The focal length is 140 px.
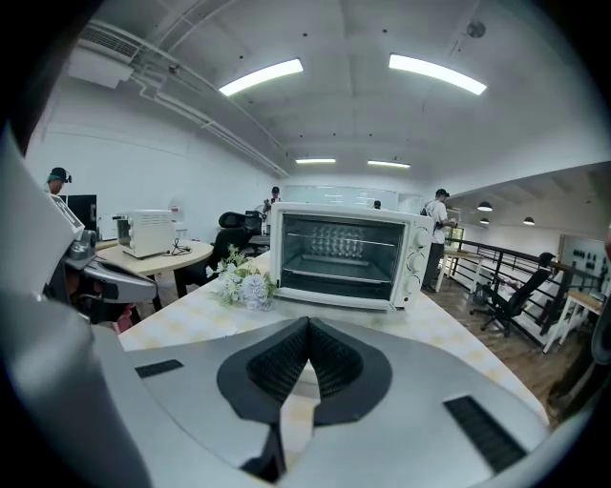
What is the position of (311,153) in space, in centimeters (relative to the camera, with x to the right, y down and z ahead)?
(5.5, -373.9, 542.3)

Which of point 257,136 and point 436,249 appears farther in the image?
point 257,136

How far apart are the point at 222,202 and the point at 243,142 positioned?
65.78 inches

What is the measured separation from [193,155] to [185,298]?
364.7 cm

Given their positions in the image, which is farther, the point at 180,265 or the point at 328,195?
the point at 328,195

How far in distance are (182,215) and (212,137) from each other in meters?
2.040

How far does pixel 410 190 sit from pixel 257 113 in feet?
18.646

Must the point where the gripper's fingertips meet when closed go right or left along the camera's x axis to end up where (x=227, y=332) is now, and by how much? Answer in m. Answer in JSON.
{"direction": "left", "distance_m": 0.170}

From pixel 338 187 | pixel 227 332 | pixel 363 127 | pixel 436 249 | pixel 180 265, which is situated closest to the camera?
pixel 227 332

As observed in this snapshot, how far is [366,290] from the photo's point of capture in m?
0.384

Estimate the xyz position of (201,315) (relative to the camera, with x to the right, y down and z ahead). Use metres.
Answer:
(-0.268, 0.178, 0.287)

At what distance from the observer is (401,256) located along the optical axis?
0.333m

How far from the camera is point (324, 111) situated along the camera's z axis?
3084 mm

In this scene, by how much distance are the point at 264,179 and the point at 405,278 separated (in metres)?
5.849

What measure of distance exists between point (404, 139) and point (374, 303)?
5.511 m

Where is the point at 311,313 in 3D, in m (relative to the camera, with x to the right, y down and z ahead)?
(0.004, 0.185, 0.367)

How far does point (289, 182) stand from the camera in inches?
229.49

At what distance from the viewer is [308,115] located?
10.822ft

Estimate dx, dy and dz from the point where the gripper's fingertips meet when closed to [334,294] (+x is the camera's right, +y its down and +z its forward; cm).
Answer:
(7.4, 8.6, 28.1)

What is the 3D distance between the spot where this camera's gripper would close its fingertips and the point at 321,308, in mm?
316

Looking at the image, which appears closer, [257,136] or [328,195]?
[257,136]

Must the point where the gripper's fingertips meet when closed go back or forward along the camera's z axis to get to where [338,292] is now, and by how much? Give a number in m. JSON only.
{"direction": "forward", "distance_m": 0.282}

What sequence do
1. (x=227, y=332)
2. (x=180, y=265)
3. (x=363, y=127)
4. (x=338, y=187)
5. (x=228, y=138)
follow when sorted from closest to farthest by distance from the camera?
1. (x=227, y=332)
2. (x=180, y=265)
3. (x=228, y=138)
4. (x=363, y=127)
5. (x=338, y=187)

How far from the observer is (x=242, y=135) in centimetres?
326.9

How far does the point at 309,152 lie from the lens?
5281 mm

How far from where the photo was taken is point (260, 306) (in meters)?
0.344

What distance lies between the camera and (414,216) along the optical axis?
312 mm
